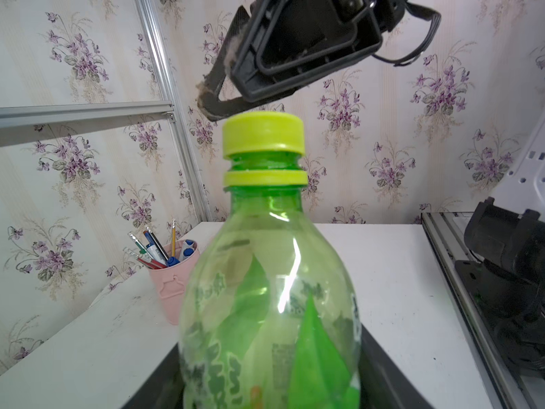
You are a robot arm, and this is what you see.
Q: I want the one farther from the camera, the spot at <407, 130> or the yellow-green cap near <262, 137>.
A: The spot at <407, 130>.
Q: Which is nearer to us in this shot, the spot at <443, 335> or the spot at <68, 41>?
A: The spot at <443, 335>.
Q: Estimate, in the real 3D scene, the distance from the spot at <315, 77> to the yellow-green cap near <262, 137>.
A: About 7.3 cm.
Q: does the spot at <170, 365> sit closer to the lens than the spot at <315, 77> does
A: Yes.
